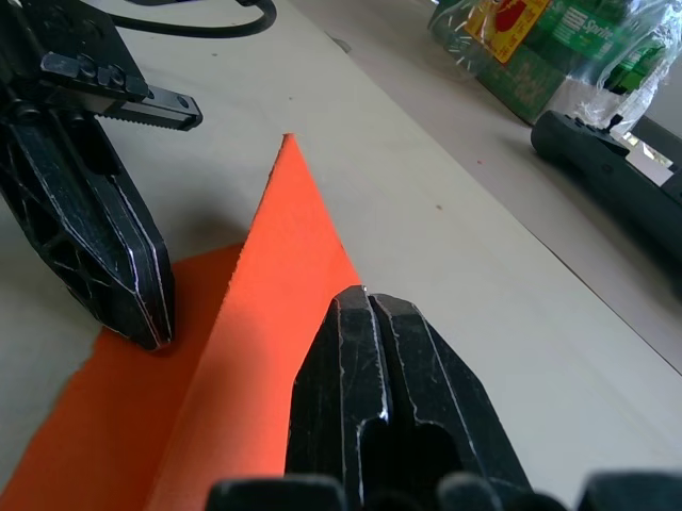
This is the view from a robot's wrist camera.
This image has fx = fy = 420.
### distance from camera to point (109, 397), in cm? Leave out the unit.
11.4

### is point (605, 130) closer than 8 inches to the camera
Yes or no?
no

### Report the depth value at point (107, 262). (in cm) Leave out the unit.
12.1

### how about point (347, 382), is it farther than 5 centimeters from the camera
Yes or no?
yes

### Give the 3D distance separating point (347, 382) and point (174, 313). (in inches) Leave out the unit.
3.5

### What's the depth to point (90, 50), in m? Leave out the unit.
0.136

